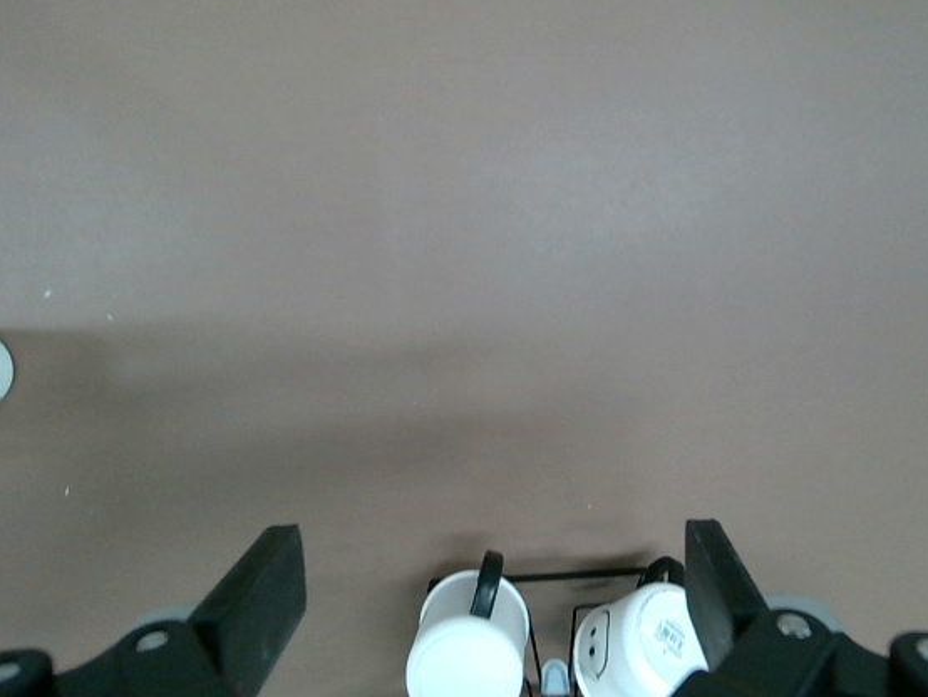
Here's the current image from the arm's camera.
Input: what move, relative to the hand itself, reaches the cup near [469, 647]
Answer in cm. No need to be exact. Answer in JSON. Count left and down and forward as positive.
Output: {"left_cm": 4, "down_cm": 23, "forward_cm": 28}
